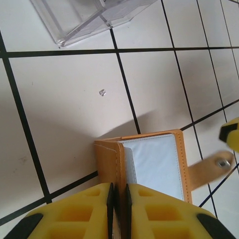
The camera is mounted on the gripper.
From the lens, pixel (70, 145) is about 14.9 centimeters away.
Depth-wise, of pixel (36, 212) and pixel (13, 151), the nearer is pixel (36, 212).
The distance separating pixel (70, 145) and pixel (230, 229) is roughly 28.1 centimeters.
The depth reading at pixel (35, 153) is 13.2 centimeters.
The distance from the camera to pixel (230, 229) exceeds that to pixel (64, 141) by 14.1 centimeters.
